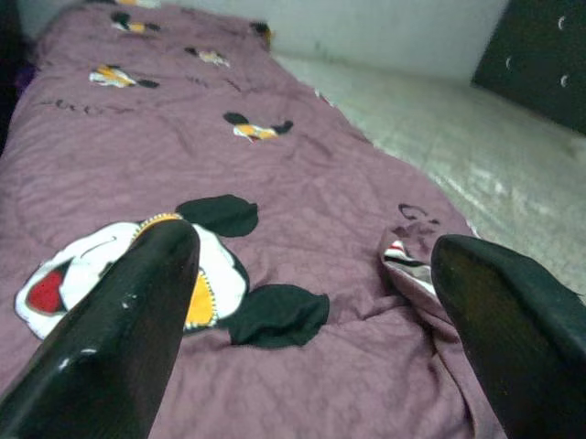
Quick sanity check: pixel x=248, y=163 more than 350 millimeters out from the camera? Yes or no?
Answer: Yes.
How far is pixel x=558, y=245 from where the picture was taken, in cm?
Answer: About 64.7 centimeters from the camera.
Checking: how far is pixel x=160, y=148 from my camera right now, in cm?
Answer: Looks like 58.7 centimeters.
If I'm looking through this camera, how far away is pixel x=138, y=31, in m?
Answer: About 1.037 meters.
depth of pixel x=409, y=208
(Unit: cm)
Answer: Close to 57.8 centimeters.
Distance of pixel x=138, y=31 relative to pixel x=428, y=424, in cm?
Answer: Estimated: 115.1 centimeters.
